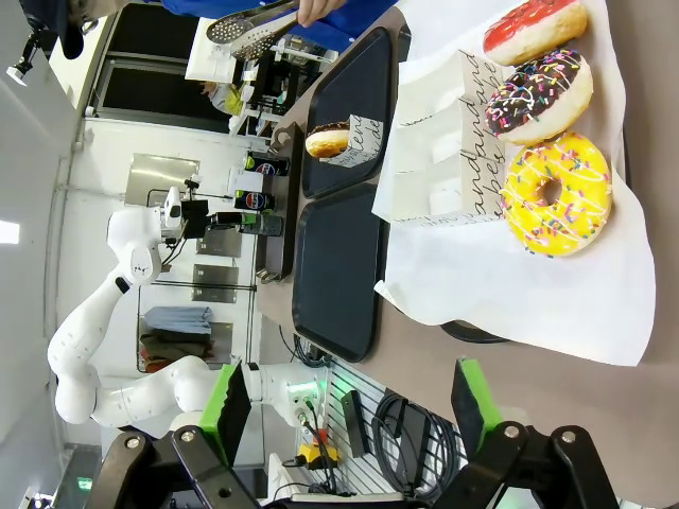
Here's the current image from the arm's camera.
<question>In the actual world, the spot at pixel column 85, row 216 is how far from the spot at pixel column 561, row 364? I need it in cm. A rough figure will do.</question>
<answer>425 centimetres</answer>
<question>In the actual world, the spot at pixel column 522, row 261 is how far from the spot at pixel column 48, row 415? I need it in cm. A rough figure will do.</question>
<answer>431 centimetres</answer>
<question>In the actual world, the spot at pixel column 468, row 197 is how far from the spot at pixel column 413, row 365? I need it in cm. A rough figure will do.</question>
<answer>22 centimetres</answer>
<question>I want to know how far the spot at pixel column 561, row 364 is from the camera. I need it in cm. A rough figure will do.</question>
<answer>26 centimetres</answer>
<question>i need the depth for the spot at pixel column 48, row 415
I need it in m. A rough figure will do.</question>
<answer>2.85 metres</answer>
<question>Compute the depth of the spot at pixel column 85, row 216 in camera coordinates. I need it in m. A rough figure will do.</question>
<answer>3.38 metres</answer>
